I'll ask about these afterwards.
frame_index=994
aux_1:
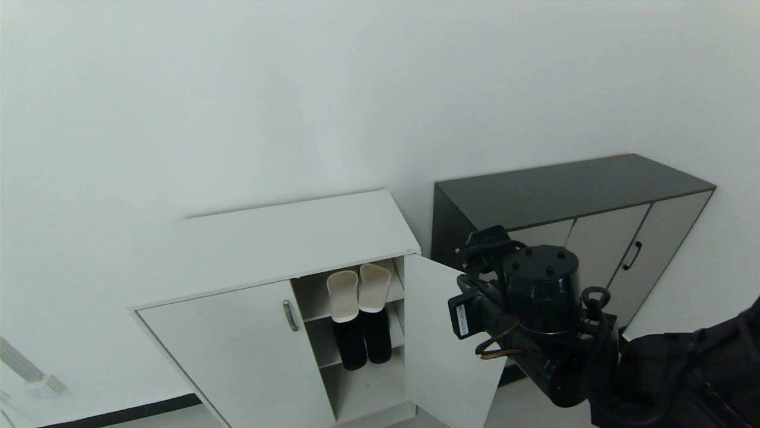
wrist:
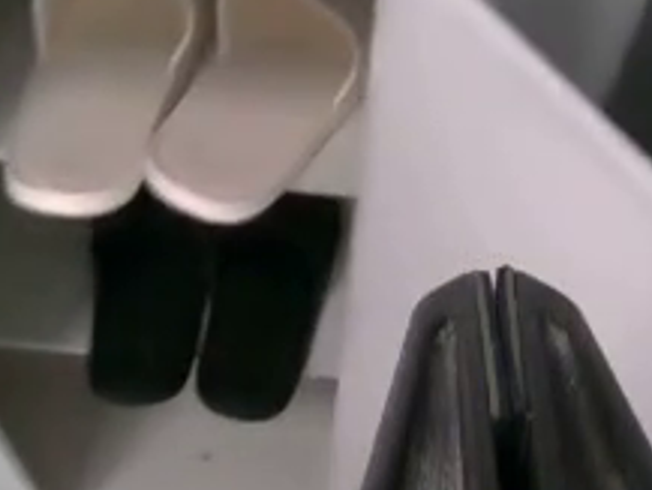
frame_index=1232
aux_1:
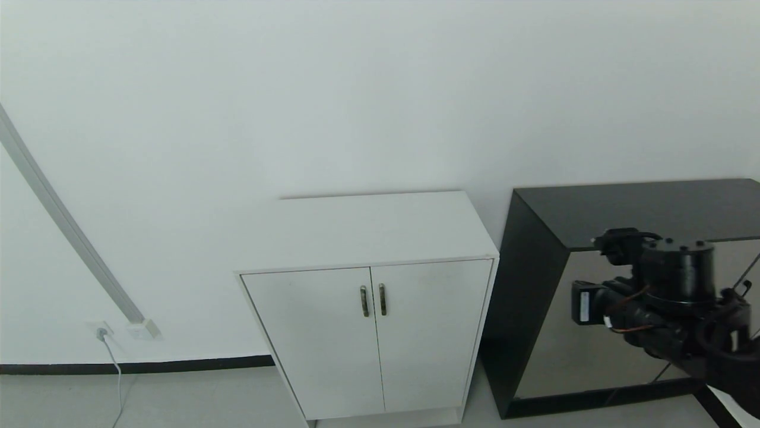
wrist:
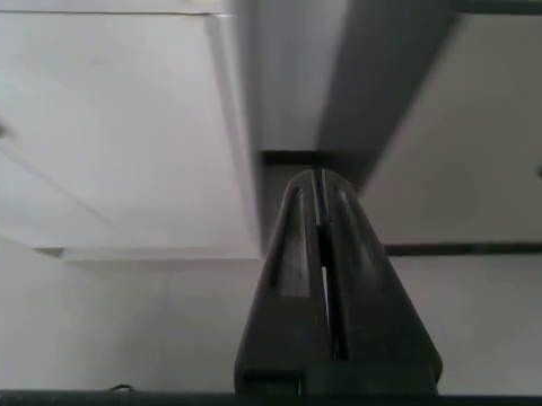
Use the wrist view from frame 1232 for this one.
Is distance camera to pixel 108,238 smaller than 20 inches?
No.

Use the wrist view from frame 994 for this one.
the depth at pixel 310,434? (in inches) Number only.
38.9

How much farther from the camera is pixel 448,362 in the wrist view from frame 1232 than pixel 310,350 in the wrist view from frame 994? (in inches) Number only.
9.8

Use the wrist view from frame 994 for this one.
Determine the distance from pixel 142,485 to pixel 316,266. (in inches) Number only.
12.8

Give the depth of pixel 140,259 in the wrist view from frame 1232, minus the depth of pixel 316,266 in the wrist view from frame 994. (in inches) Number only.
12.4

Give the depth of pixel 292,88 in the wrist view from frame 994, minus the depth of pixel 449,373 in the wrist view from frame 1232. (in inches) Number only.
-16.9

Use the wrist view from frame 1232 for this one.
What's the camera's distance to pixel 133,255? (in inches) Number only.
43.3

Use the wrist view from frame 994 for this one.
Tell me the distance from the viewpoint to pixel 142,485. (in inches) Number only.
37.7

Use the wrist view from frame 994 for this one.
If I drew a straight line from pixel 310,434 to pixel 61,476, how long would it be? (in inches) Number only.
9.5

